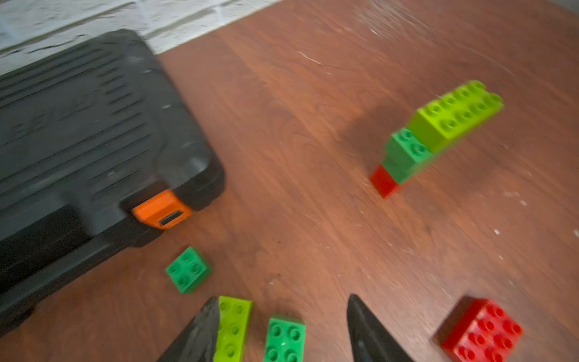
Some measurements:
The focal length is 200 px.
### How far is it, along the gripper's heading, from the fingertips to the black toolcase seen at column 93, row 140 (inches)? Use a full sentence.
Along where the gripper points, the separation between its tips and the black toolcase seen at column 93, row 140 is 6.0 in.

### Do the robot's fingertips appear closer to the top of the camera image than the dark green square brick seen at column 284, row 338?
Yes.

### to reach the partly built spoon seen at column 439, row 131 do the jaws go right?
yes

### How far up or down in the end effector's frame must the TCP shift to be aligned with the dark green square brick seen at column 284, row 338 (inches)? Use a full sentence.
The up/down offset of the dark green square brick seen at column 284, row 338 from the tool axis, in the tool frame, is 3.9 in down.

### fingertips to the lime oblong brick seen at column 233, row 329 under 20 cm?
yes

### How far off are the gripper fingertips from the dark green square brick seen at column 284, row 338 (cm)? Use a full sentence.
The gap between the jaw tips and the dark green square brick seen at column 284, row 338 is about 10.5 cm.

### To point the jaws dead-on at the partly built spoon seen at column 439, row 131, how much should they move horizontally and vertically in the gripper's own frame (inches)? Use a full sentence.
Aligning the claw with the partly built spoon seen at column 439, row 131 in the gripper's own frame takes 4.8 in right and 2.0 in up.

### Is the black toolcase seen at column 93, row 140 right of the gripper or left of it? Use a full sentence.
Relative to my fingers, the black toolcase seen at column 93, row 140 is on my left.

